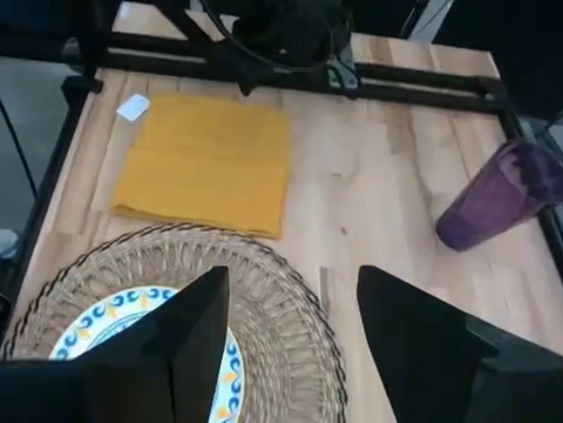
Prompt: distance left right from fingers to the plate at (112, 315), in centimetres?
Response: left 17 centimetres

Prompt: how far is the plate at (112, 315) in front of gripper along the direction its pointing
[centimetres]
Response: around 26 centimetres

